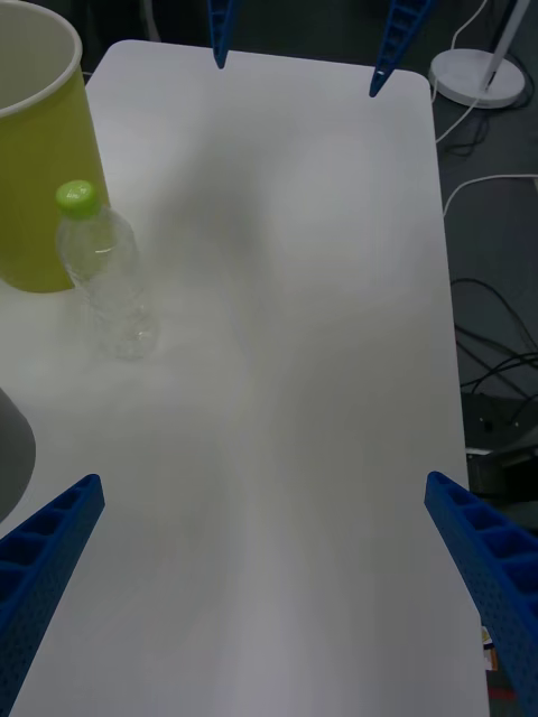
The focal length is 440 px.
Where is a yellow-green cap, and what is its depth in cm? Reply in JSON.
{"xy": [79, 197], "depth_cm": 30.5}
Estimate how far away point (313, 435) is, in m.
0.446
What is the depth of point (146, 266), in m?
0.556
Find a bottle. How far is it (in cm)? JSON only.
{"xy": [100, 252], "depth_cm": 34.5}
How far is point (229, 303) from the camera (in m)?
0.526
